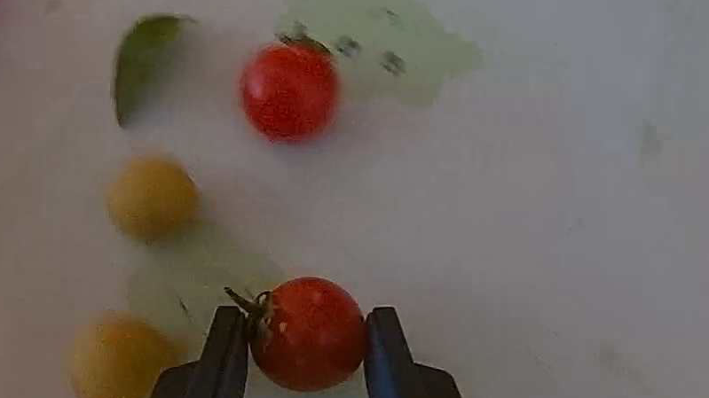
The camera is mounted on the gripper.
For the small red tomato at x=288, y=84 versus the tan round fruit at x=150, y=200 in the camera frame, the vertical direction is up.
For the small red tomato at x=288, y=84 to get to the green leaf, it must be dragged across the image to the left.
to get centred horizontally in the frame, the tan round fruit at x=150, y=200 needs to go right.
The way the tan round fruit at x=150, y=200 must go, vertically in the frame, to land at the green leaf is up.
